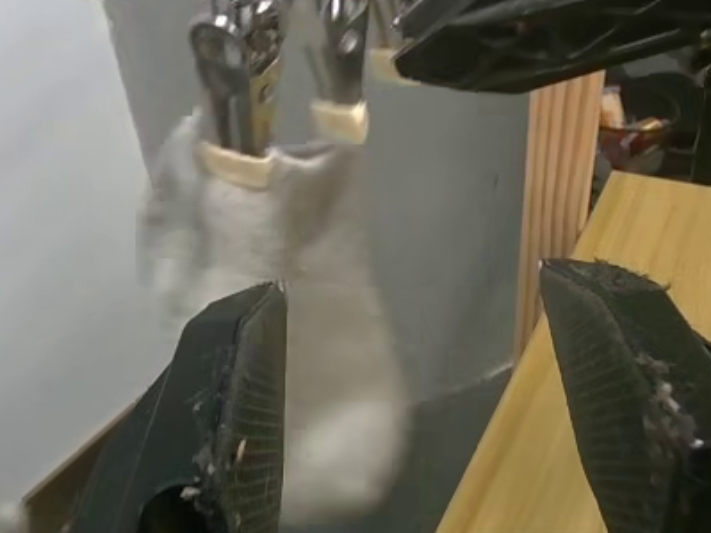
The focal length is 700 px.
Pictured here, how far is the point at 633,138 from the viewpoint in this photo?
99.4 cm

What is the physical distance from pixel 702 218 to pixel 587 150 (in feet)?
0.357

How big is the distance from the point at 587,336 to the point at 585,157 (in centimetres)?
39.2

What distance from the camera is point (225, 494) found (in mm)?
65

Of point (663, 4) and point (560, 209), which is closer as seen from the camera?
point (663, 4)

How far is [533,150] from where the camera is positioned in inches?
18.81

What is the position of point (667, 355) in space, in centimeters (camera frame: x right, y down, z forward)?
(3.3, 0.9, 7.2)

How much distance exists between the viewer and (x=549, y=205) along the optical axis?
0.485 m

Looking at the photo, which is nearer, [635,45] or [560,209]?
[635,45]

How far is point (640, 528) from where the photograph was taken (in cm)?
7.1

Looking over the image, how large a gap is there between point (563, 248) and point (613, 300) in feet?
1.411

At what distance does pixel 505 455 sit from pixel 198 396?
0.284 m

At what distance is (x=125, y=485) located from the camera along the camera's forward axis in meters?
0.064

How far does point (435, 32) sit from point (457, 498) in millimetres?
229

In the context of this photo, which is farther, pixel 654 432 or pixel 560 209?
pixel 560 209

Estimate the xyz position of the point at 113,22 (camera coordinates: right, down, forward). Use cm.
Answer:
(-30.6, -30.9, 88.6)

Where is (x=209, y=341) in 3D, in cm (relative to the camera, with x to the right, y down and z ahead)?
(-1.6, 0.8, 7.9)

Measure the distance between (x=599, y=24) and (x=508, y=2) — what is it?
0.72 inches

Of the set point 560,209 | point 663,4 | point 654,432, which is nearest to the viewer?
point 654,432

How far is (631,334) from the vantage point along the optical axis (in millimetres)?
75

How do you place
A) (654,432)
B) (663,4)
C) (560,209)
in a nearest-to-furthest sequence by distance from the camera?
(654,432) → (663,4) → (560,209)

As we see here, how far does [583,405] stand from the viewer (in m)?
0.087

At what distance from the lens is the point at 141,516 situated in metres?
0.061
